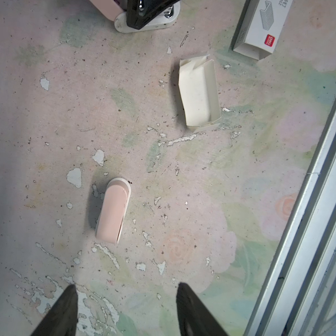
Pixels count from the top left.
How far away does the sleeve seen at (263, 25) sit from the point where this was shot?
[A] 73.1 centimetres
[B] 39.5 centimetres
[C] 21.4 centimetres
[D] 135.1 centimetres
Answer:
[C]
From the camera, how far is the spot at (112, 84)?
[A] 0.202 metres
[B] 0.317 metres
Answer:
[A]
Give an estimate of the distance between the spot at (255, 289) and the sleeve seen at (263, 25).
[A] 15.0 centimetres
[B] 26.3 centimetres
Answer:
[B]
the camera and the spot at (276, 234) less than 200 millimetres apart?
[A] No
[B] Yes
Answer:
[A]
